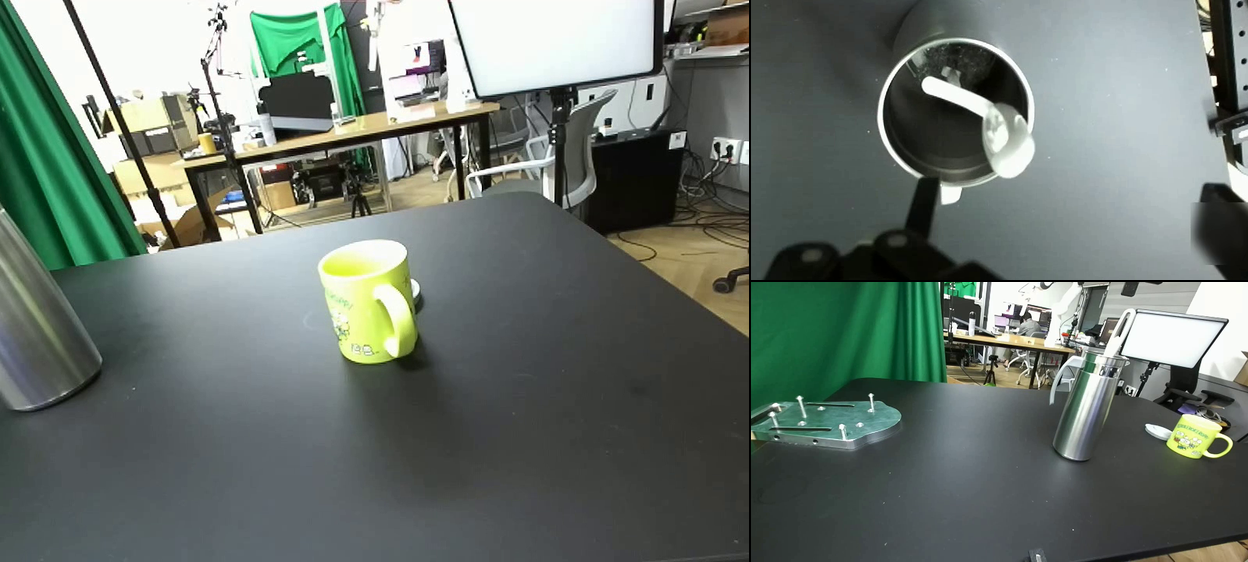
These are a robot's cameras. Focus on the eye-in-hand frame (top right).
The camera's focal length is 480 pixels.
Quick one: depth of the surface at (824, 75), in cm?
47 cm
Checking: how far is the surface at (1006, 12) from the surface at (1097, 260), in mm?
319 mm
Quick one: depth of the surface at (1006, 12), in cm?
47 cm
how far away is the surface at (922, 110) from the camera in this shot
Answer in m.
0.44 m
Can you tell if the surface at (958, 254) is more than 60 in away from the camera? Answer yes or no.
no
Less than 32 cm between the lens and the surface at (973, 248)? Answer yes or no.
no
